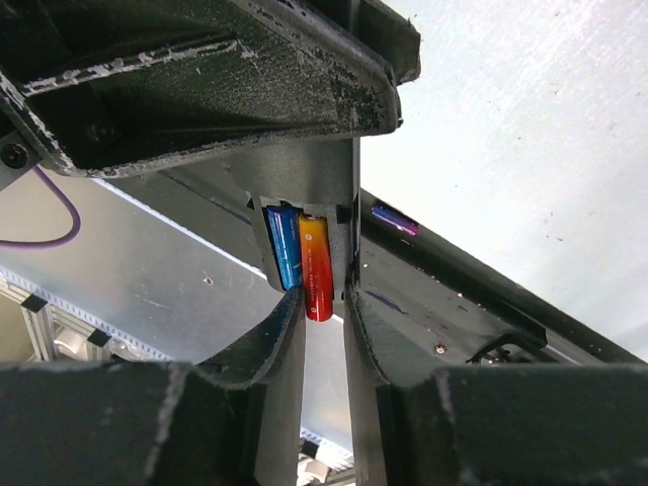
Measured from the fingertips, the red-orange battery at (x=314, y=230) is 0.032 m away.
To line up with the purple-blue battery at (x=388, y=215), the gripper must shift right.
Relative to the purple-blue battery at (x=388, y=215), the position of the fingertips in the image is lower.
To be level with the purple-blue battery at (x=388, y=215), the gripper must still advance 0.153 m.
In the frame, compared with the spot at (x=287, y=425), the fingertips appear higher.
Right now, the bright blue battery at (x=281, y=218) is 0.037 m from the gripper tips.
